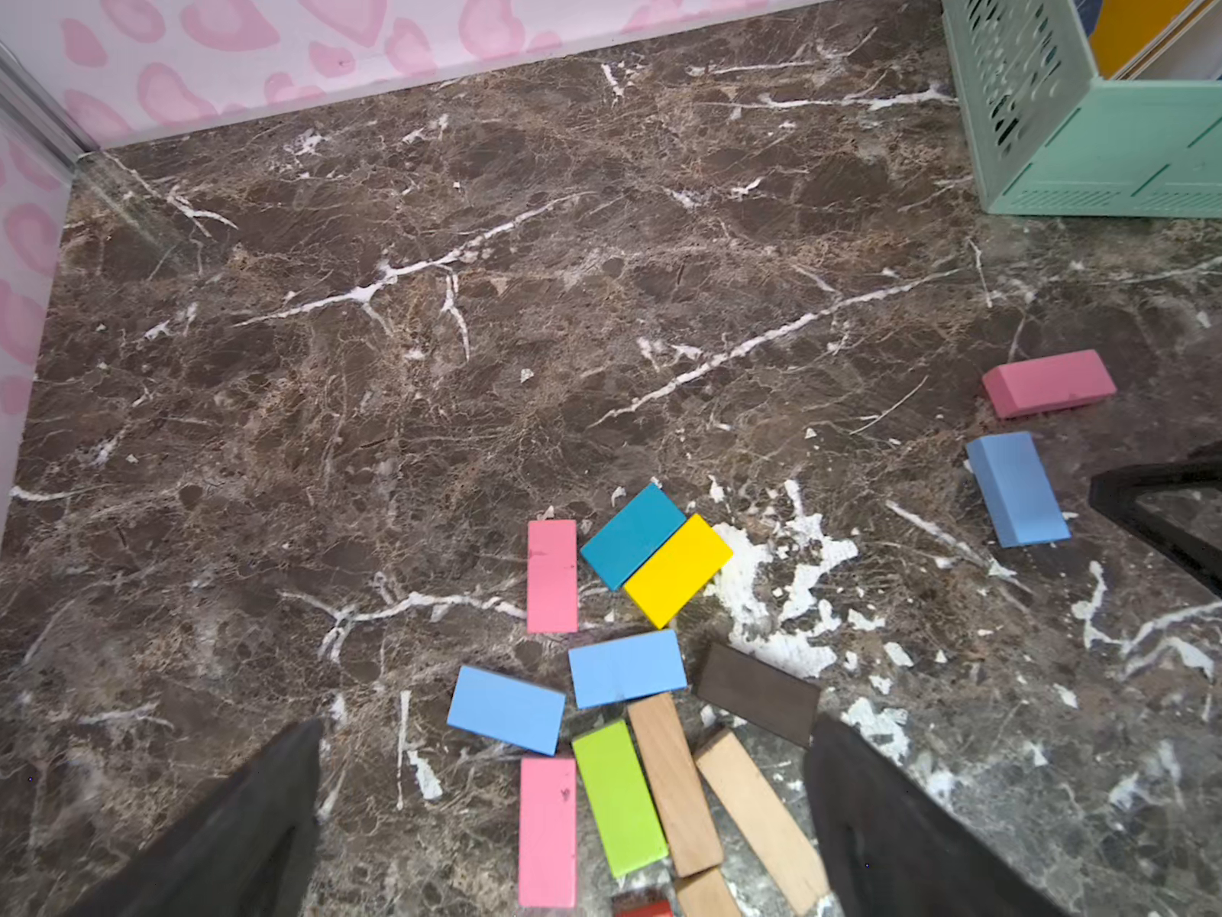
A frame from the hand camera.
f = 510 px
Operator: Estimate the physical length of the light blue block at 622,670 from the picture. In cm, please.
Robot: 6.0
